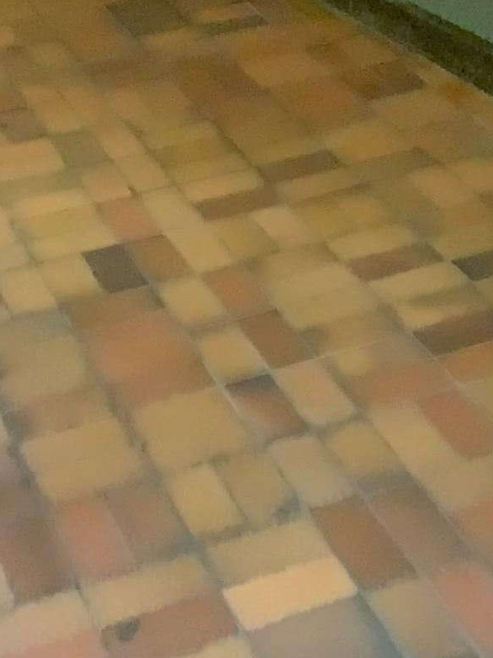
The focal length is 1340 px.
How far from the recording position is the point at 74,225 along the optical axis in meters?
3.09

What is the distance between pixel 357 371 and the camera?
257 cm

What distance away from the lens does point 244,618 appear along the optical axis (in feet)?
6.73

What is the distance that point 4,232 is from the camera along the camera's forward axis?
3076 millimetres

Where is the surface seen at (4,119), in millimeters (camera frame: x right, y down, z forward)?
(-642, -556, 3585)

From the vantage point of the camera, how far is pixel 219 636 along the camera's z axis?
202 cm

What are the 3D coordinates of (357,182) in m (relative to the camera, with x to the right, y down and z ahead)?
(0.26, -0.35, 3.20)

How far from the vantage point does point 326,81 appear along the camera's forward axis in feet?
12.1

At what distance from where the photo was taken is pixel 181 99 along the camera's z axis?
143 inches

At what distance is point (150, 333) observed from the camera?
2.71m

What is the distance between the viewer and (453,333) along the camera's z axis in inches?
105

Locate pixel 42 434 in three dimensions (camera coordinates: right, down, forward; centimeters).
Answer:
(-37, 19, 245)
